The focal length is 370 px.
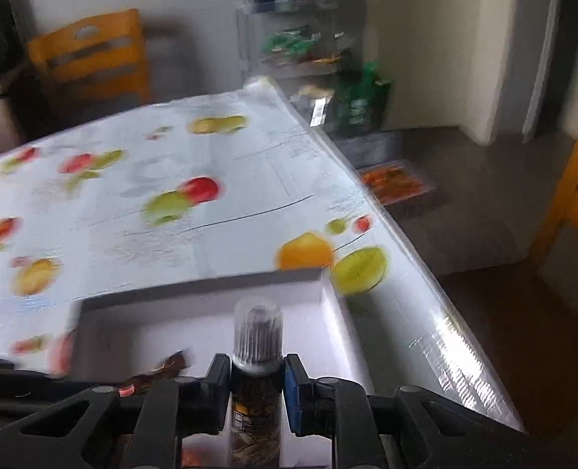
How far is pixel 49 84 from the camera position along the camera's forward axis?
109.5cm

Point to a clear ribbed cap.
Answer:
[257,326]

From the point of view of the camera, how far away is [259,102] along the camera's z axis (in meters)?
0.56

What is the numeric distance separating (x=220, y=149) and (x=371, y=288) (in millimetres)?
289

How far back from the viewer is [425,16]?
1610mm

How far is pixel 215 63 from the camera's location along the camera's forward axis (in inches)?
53.52

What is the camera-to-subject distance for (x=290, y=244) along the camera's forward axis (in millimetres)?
342

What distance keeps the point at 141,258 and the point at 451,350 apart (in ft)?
0.91

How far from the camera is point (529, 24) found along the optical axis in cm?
155.0

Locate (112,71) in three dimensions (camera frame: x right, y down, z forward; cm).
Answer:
(-63.2, -62.2, 118.3)

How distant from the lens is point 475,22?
5.605ft

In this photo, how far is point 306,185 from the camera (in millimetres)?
395

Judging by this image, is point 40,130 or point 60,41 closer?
point 60,41

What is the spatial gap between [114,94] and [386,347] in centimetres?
133.4

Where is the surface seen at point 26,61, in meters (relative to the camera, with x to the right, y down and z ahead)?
(-0.921, -0.667, 1.005)

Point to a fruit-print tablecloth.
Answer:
[148,192]

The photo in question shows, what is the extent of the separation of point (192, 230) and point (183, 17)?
1213 millimetres

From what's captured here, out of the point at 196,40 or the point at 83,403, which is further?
the point at 196,40

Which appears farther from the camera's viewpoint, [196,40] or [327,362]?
[196,40]
